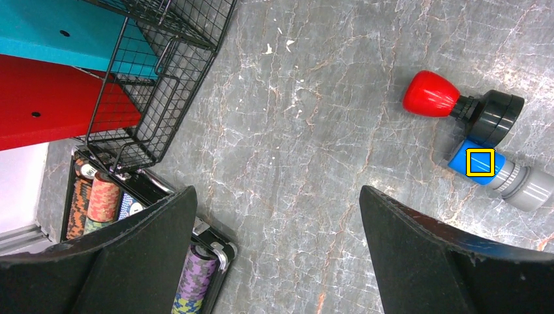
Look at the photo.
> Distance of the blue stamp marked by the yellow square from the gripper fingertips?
0.17 m.
